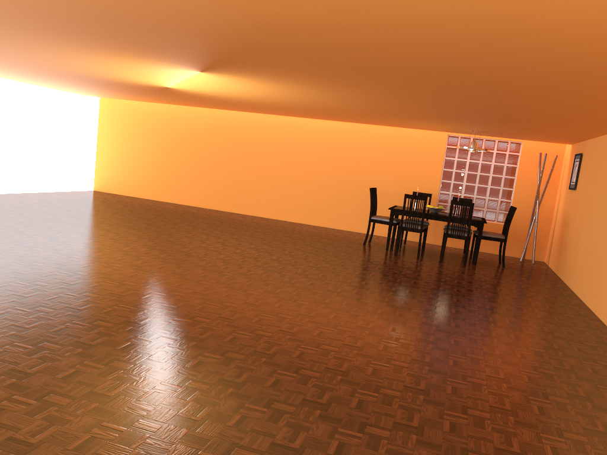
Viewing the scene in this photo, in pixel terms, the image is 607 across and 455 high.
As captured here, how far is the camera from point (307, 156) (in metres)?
8.73

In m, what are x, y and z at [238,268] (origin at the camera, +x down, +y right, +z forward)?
(0.39, -0.61, 4.93)

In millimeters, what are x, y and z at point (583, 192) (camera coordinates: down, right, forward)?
(-408, 3238, 6077)

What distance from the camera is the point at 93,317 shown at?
124 inches

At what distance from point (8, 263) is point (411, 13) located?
359 centimetres

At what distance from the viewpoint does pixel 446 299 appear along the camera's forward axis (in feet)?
15.5

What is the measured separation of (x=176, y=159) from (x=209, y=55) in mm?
6042

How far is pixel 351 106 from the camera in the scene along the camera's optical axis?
5805mm

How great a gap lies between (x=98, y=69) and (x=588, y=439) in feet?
16.5

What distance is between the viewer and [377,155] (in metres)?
8.40

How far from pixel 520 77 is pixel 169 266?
3.18 meters

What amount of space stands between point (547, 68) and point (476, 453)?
1951 millimetres

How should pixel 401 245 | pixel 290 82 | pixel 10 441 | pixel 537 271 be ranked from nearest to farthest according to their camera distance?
pixel 10 441
pixel 290 82
pixel 537 271
pixel 401 245

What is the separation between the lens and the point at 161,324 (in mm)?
3174

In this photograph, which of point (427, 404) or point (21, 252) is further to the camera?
point (21, 252)

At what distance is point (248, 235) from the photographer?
22.7 ft

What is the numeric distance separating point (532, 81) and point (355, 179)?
5411mm

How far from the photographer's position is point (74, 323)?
3.02 meters

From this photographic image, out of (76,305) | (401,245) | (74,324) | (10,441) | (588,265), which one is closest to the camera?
(10,441)

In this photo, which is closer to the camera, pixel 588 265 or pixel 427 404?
pixel 427 404

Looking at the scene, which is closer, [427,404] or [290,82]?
[427,404]

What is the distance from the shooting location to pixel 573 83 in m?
3.06

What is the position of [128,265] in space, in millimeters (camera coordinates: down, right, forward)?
(329, -1508, 4525)
